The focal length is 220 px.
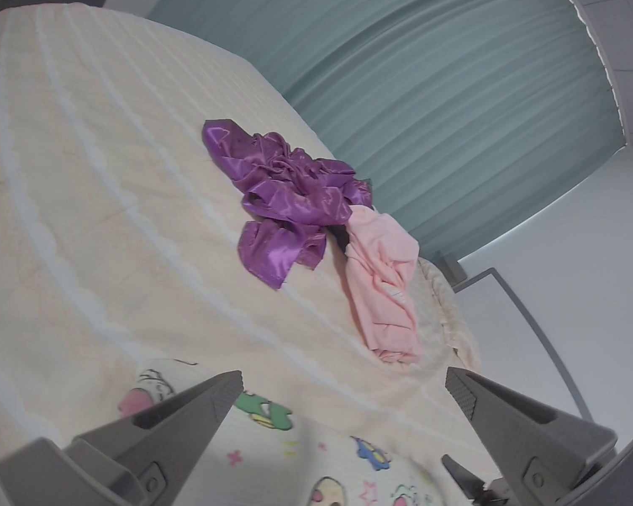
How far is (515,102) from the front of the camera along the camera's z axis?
92.2 cm

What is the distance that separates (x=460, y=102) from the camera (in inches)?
41.04

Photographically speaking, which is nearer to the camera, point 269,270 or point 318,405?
point 318,405

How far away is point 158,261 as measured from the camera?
152 millimetres

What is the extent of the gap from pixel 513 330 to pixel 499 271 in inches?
20.28

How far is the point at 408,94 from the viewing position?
1.097m

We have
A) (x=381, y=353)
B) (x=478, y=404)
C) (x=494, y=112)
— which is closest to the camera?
(x=478, y=404)

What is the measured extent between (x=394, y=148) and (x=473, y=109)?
604 mm

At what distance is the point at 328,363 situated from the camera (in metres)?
0.223

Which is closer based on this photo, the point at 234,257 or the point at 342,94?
the point at 234,257

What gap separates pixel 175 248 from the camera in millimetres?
170

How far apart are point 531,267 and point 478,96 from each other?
1.172m

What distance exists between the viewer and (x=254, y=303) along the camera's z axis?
0.668ft

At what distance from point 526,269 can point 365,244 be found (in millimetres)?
1475

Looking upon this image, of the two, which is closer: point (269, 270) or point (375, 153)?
point (269, 270)

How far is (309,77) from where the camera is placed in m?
1.146

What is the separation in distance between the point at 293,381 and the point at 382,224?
302mm

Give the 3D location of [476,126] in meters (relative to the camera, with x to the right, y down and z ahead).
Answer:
(1.012, -0.851, 1.085)

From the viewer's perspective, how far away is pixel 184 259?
17.2cm

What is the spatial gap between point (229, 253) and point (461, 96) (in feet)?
5.269

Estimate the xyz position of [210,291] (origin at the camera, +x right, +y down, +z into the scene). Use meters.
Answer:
(-0.089, 0.031, 0.175)

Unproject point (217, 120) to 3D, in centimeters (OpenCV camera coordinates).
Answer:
(-15.9, -20.8, 30.4)

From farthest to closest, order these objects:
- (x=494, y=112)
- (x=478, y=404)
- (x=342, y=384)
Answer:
(x=494, y=112) > (x=342, y=384) > (x=478, y=404)
